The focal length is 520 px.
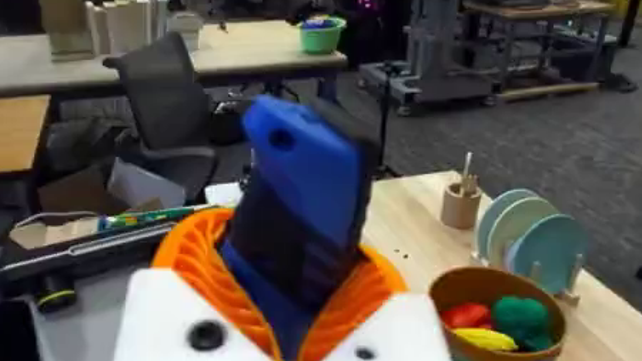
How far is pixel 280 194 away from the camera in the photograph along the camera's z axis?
163 mm

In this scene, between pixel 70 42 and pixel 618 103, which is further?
pixel 618 103

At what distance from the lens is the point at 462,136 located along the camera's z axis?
3719mm

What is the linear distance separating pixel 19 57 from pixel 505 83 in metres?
3.751

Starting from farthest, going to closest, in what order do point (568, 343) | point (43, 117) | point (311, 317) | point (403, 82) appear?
1. point (403, 82)
2. point (43, 117)
3. point (568, 343)
4. point (311, 317)

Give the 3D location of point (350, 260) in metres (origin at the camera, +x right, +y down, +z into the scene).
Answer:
(0.009, 0.026, 0.173)

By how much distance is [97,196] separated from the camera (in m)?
1.174

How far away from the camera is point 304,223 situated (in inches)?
6.47

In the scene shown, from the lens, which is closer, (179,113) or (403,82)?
(179,113)

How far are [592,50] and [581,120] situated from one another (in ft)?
3.137

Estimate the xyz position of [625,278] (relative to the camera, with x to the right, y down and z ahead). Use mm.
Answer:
(1269, 415, 2280)

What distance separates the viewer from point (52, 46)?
2.197 meters

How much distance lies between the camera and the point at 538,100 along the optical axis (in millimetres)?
4459

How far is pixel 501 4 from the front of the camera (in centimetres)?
417.8

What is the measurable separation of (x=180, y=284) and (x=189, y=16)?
2314 mm

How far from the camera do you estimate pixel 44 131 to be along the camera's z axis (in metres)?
1.468

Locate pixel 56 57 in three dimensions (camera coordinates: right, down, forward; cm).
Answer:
(-112.1, -52.1, 214.5)

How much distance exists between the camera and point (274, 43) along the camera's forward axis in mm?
2392

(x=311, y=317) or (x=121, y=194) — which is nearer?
(x=311, y=317)

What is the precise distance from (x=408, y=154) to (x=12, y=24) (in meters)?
3.331

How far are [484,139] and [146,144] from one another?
2696 mm

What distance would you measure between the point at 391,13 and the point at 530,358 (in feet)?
15.676

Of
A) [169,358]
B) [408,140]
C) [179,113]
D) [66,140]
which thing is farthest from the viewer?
[408,140]
